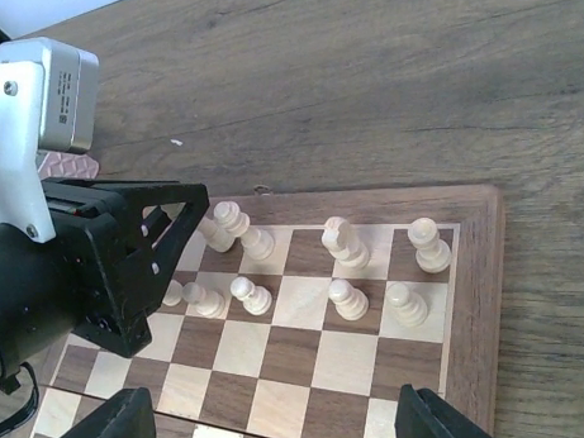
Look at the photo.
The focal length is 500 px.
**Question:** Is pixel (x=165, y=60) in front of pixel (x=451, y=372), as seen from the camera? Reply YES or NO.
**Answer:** NO

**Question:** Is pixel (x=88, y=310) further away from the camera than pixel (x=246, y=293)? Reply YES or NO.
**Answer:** NO

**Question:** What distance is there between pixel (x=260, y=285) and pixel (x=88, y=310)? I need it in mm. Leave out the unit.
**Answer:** 105

